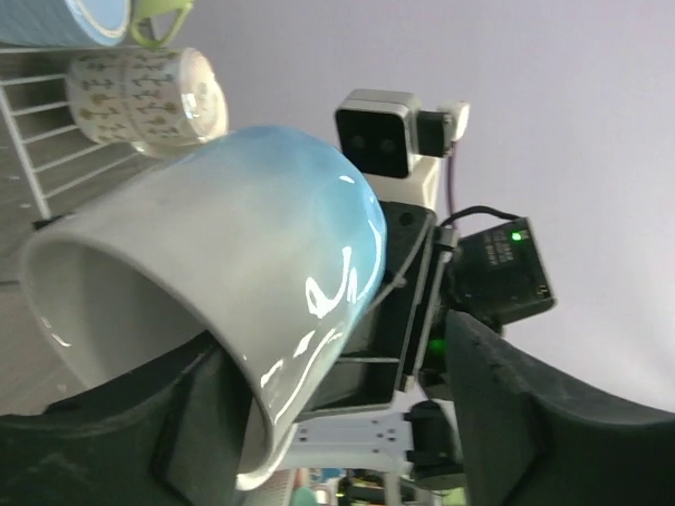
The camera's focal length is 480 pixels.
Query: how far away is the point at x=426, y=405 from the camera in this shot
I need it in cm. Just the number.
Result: 58.1
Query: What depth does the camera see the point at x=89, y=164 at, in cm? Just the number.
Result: 56.4
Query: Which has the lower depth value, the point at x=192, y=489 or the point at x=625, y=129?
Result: point at x=192, y=489
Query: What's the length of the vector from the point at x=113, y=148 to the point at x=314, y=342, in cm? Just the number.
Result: 57.8
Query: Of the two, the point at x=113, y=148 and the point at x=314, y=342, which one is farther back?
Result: point at x=113, y=148
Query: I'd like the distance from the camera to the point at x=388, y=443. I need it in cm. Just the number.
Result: 55.3
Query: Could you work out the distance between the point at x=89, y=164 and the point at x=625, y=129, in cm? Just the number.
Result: 76.0
